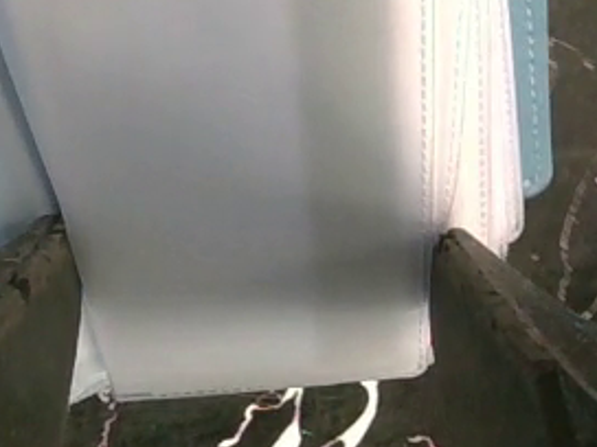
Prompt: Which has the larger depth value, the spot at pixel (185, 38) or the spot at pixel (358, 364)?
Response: The spot at pixel (358, 364), it's more distant.

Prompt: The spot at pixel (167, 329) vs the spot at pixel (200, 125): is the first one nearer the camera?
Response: no

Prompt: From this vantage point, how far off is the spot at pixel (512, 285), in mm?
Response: 117 millimeters from the camera.

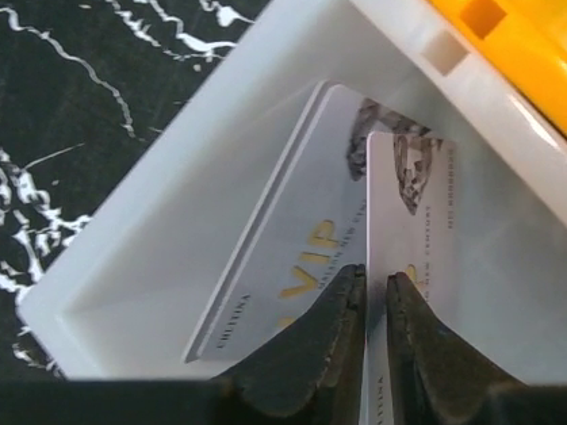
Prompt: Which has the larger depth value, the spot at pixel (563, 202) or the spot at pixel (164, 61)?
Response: The spot at pixel (164, 61), it's more distant.

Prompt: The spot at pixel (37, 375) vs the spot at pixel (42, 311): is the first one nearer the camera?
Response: no

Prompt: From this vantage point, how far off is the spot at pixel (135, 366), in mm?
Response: 151 millimeters from the camera.

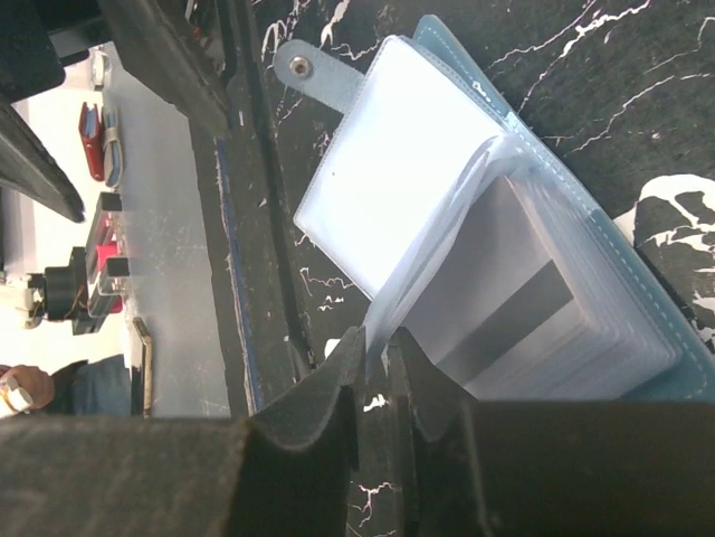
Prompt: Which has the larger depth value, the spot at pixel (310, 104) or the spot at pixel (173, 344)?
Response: The spot at pixel (173, 344), it's more distant.

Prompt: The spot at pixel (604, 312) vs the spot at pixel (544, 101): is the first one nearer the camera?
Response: yes

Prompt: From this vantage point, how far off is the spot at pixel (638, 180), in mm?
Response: 128 millimeters from the camera.

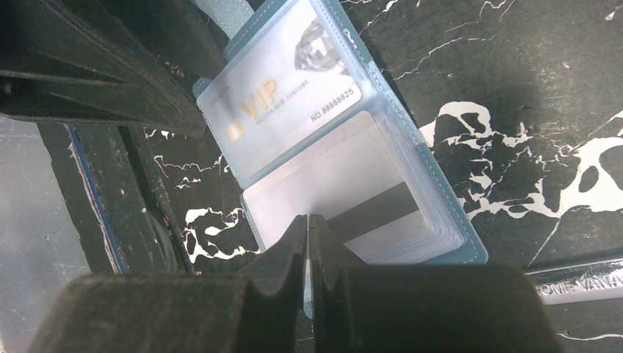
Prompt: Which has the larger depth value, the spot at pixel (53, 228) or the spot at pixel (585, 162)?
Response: The spot at pixel (53, 228), it's more distant.

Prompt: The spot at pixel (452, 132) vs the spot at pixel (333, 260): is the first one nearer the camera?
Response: no

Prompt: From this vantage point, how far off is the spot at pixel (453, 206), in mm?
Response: 137 millimeters from the camera.

